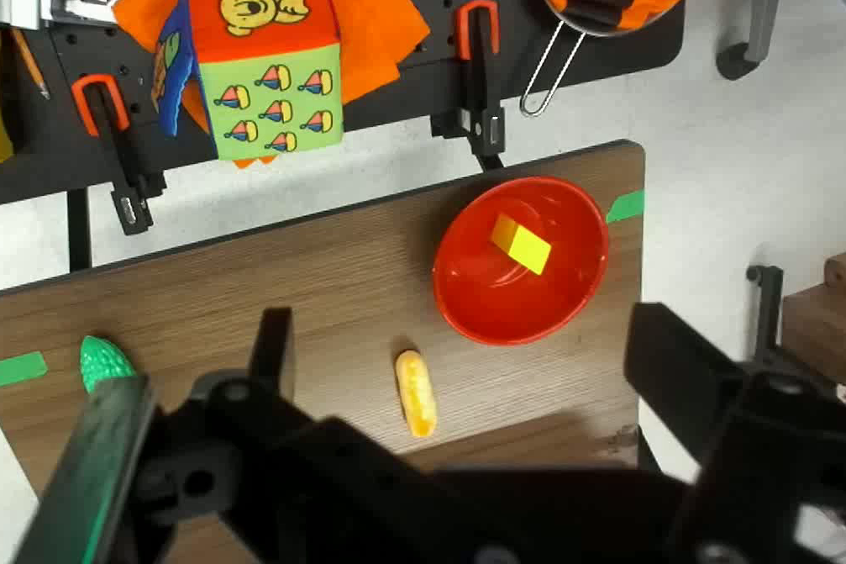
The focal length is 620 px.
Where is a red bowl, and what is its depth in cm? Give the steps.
Location: (517, 308)
Edges: (520, 178), (520, 344)
Apparent span = 344 − 178 = 166 px
Actual span ≈ 15.8 cm
Distance from the camera = focal length × actual span / apparent span = 620 × 15.8 / 166 = 59.0 cm
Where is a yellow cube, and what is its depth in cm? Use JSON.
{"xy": [521, 245], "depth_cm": 55.8}
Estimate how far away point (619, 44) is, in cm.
50.0
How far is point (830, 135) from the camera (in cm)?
145.0
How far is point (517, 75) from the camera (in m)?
0.484
